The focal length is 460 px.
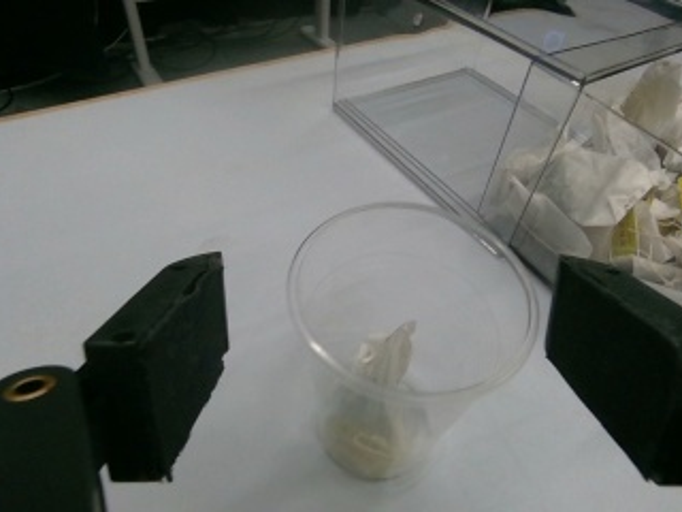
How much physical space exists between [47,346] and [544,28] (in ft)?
1.281

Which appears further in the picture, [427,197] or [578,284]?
[427,197]

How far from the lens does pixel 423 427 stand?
5.16 inches

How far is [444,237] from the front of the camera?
0.510 feet

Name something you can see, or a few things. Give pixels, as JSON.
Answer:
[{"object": "clear plastic cup", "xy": [412, 331]}]

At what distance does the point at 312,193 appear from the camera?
0.981 feet

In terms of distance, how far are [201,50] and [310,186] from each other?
1.765 meters

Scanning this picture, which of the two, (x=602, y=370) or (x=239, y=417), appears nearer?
(x=602, y=370)

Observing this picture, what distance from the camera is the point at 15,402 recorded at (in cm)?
5.9

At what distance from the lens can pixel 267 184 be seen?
11.87 inches

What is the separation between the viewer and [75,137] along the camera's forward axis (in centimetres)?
32.1

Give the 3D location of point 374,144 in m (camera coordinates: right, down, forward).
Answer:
(0.024, -0.081, 0.335)

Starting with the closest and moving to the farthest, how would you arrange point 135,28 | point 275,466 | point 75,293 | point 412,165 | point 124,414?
1. point 124,414
2. point 275,466
3. point 75,293
4. point 412,165
5. point 135,28

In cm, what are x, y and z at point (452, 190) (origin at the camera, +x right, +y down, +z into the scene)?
(6.9, -4.0, 28.5)

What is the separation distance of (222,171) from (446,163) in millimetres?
145

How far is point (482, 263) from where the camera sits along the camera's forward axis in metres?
0.150

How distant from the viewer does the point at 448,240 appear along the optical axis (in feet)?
0.509

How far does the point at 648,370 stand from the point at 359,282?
0.105 metres
